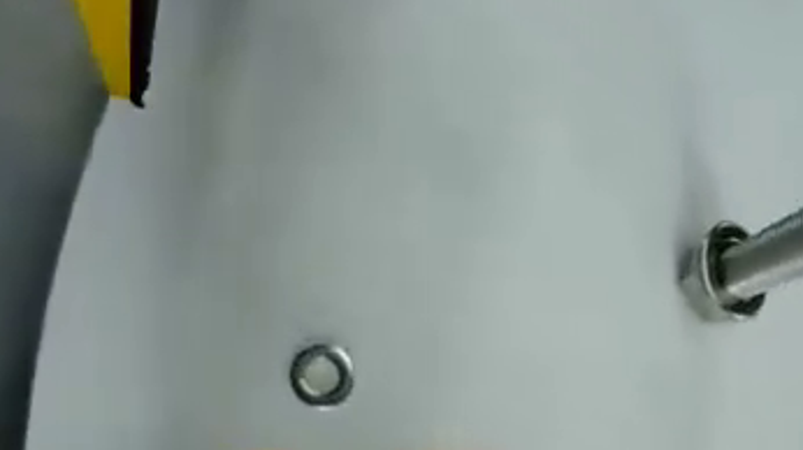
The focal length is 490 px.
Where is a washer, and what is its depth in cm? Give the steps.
Location: (321, 369)
Opposite edges: (288, 375), (353, 375)
Size in the image = 353 - 288 = 65 px
True size ≈ 2.0 cm
Distance from the camera = focal length × true size / size in the image = 490 × 2.0 / 65 = 15.1 cm
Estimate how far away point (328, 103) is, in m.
0.173
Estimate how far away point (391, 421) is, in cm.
14.0
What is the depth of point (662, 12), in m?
0.185
